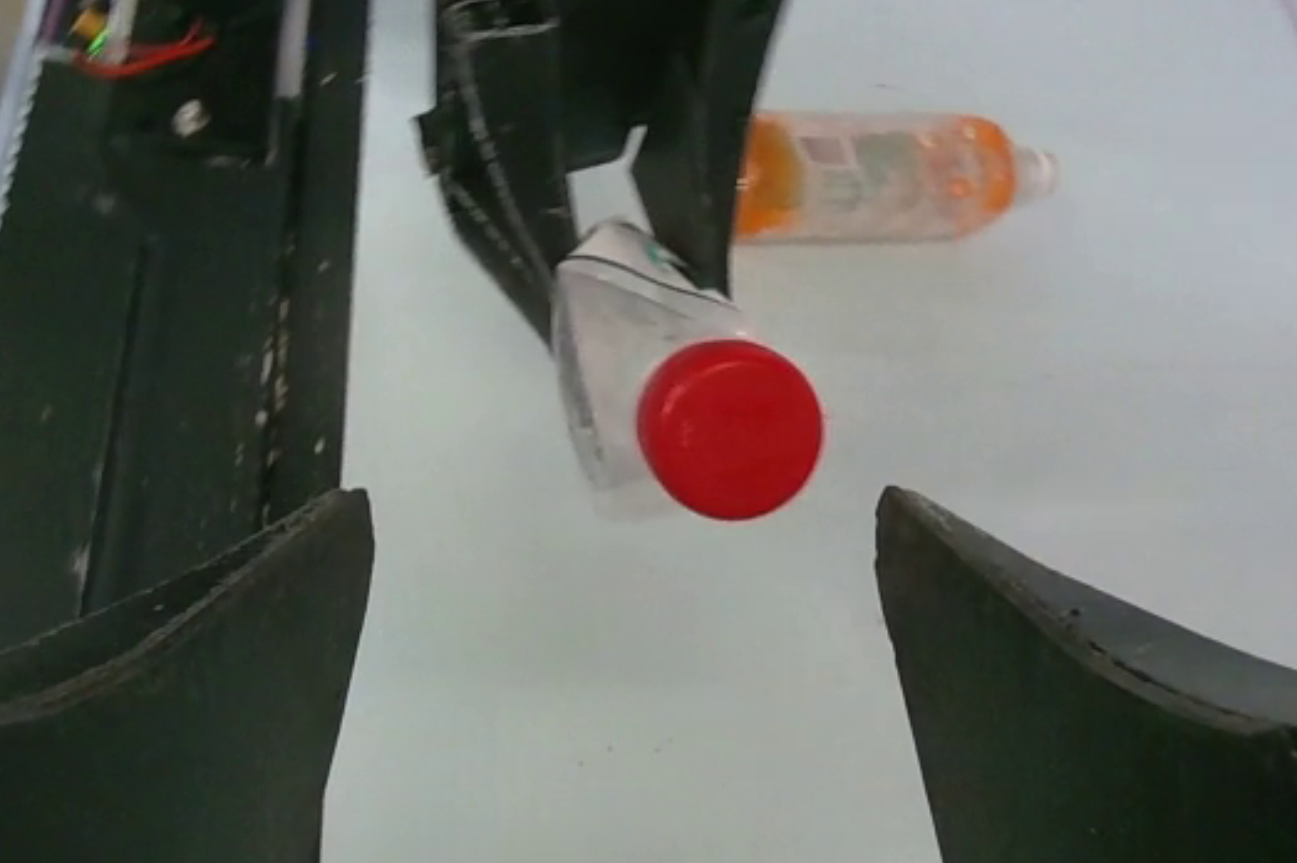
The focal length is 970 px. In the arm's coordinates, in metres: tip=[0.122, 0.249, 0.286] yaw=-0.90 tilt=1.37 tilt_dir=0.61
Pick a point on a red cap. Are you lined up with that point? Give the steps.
Red cap: pixel (730, 415)
Spot straight below the gripper: (432, 741)
Gap right in the picture: about 0.021 m
Gap up in the picture: about 0.019 m
Picture right, in the arm's axes = (cos(yaw), sin(yaw)) = (cos(-0.90), sin(-0.90)) = (0.622, -0.783)
Picture up, in the arm's axes = (-sin(yaw), cos(yaw)) = (0.783, 0.622)
Move = gap right * picture right + gap up * picture up = 0.021 * (0.622, -0.783) + 0.019 * (0.783, 0.622) = (0.028, -0.005) m
New position = tip + move = (0.122, 0.249) + (0.028, -0.005) = (0.150, 0.244) m
Length of the move = sqrt(0.028^2 + (-0.005)^2) = 0.028 m
Lined up (within 0.02 m)? 0.028 >= 0.02, so no
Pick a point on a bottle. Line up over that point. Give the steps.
Bottle: pixel (869, 179)
Spot straight below the gripper: (432, 741)
Gap right in the picture: about 0.193 m
Gap up in the picture: about 0.272 m
Picture right, in the arm's axes = (cos(yaw), sin(yaw)) = (cos(-0.90), sin(-0.90)) = (0.622, -0.783)
Picture up, in the arm's axes = (-sin(yaw), cos(yaw)) = (0.783, 0.622)
Move = gap right * picture right + gap up * picture up = 0.193 * (0.622, -0.783) + 0.272 * (0.783, 0.622) = (0.333, 0.018) m
New position = tip + move = (0.122, 0.249) + (0.333, 0.018) = (0.455, 0.267) m
Length of the move = sqrt(0.333^2 + 0.018^2) = 0.333 m
Lined up already (within 0.02 m)? 0.333 >= 0.02, so no
